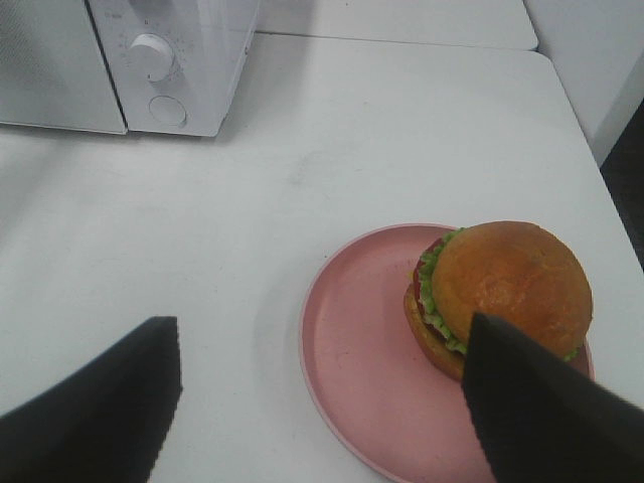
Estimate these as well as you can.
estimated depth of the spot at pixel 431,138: 56 cm.
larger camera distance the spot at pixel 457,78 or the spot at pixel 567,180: The spot at pixel 457,78.
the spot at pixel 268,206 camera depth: 48 cm.
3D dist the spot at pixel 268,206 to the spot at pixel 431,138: 21 cm.
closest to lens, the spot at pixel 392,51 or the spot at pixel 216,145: The spot at pixel 216,145.
